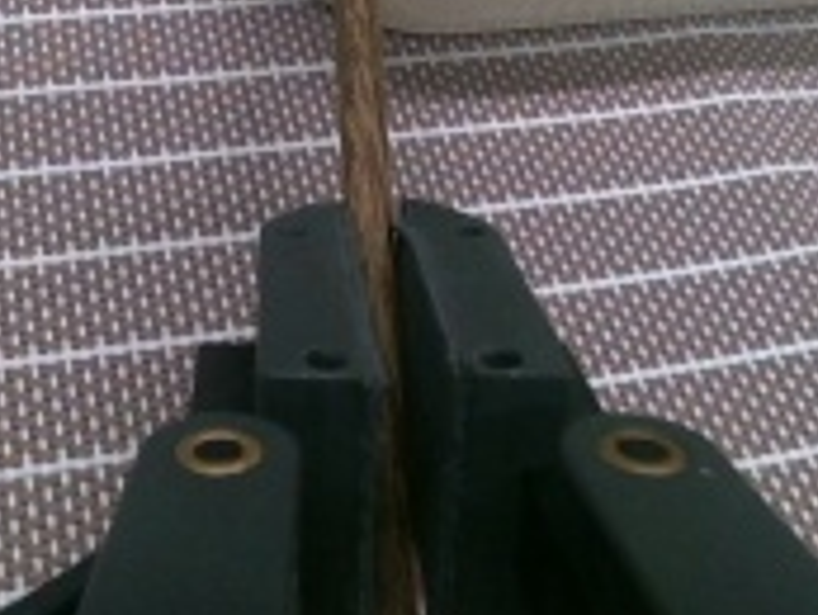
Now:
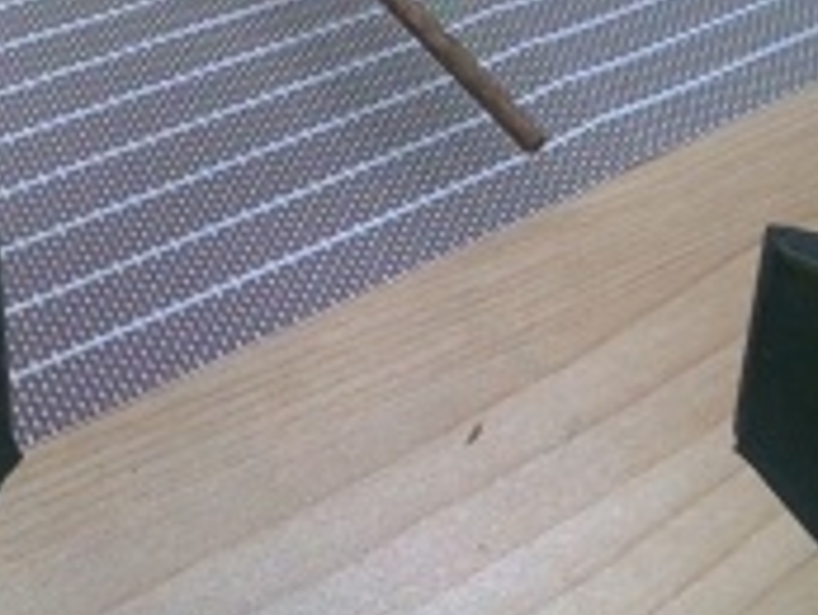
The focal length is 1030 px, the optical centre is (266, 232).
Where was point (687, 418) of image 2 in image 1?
out of view
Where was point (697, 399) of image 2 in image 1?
out of view
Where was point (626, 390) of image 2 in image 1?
out of view
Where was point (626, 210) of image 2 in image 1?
out of view
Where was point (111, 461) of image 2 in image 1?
out of view
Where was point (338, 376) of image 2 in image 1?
out of view
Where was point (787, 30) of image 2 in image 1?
out of view
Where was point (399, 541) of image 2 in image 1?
out of view
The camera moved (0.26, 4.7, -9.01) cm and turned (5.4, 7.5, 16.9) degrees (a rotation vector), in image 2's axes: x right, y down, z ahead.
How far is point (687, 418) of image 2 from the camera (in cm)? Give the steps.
In image 1: out of view, so can't triangulate
Estimated depth ≈ 17.5 cm
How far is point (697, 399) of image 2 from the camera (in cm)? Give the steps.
In image 1: out of view, so can't triangulate
Estimated depth ≈ 17.7 cm
